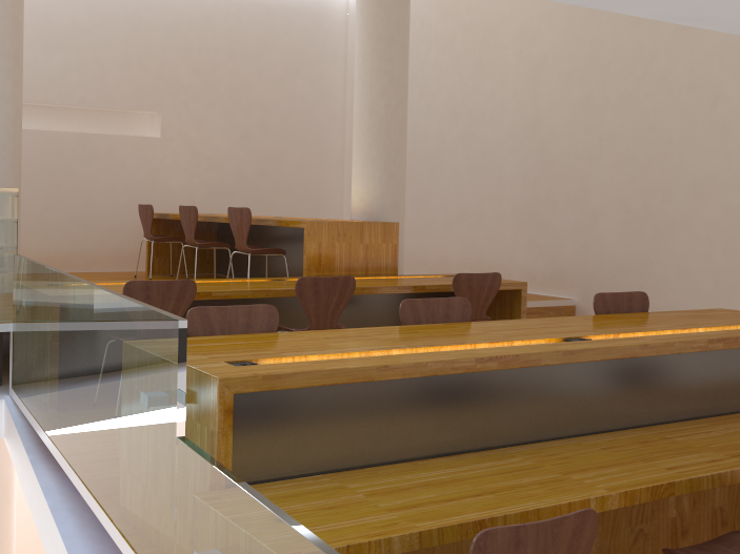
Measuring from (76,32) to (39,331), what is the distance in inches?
210

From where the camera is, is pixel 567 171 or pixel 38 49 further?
pixel 38 49

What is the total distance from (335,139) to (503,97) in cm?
273

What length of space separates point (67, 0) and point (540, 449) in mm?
7418

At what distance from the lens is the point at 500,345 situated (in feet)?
11.3

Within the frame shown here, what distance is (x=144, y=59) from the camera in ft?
30.6

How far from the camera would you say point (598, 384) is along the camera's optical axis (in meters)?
3.42

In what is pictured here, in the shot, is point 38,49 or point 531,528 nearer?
point 531,528

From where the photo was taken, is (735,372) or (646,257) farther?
(646,257)

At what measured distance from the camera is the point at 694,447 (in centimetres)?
327

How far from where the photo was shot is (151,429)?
2.75 metres

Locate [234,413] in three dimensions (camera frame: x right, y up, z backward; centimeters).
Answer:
(-38, -38, -263)

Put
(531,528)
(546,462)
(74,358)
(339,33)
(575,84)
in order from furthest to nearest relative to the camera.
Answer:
(339,33) > (575,84) > (74,358) > (546,462) > (531,528)

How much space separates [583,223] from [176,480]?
5681mm

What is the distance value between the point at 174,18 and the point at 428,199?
322 centimetres

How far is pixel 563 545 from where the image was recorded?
223cm

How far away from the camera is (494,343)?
3439 millimetres

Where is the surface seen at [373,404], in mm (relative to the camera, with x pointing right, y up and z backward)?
(9, -389, -2890)

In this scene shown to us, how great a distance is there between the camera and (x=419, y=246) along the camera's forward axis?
9.53m

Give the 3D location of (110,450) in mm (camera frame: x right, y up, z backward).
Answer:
(-892, -595, -3202)

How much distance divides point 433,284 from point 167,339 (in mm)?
3532

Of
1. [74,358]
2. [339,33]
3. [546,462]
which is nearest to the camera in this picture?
[546,462]

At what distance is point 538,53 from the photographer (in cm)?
803
